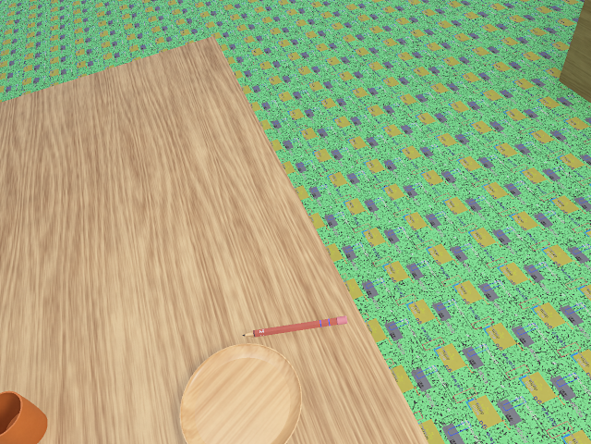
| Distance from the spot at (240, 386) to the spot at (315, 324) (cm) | 11 |
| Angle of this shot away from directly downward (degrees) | 41 |
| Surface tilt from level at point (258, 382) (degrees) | 0 |
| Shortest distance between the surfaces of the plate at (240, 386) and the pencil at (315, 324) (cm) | 1 |
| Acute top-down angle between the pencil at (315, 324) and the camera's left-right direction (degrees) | 5 |
